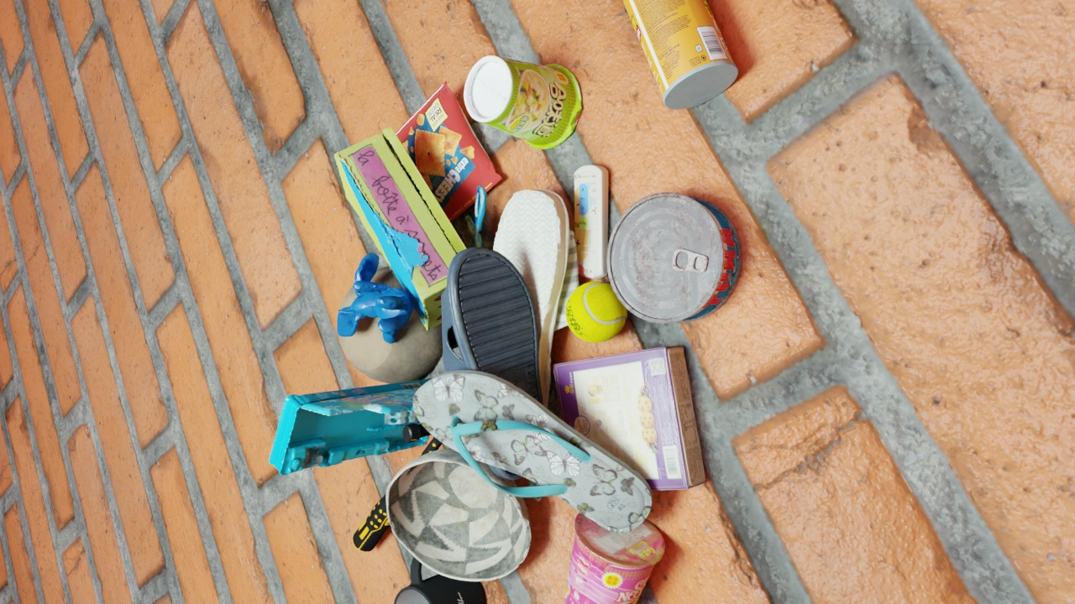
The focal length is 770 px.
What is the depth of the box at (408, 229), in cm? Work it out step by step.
Opposite edges: (338, 152), (440, 318)
True size ~ 23.9 cm
Size in the image = sqrt((440 - 338)**2 + (318 - 152)**2) = 195 px
Distance from the camera = focal length * true size / size in the image = 770 * 23.9 / 195 = 94.4 cm
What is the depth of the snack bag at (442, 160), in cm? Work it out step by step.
Opposite edges: (413, 114), (471, 207)
True size ~ 14.0 cm
Size in the image = sqrt((471 - 413)**2 + (207 - 114)**2) = 110 px
Distance from the camera = focal length * true size / size in the image = 770 * 14.0 / 110 = 98.0 cm
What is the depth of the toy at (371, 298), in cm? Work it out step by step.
Opposite edges: (377, 256), (341, 337)
True size ~ 10.7 cm
Size in the image = sqrt((377 - 341)**2 + (337 - 256)**2) = 89 px
Distance from the camera = focal length * true size / size in the image = 770 * 10.7 / 89 = 92.6 cm
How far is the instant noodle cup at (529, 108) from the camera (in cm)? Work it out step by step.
Opposite edges: (463, 101), (582, 101)
True size ~ 13.3 cm
Size in the image = 582 - 463 = 119 px
Distance from the camera = focal length * true size / size in the image = 770 * 13.3 / 119 = 86.1 cm
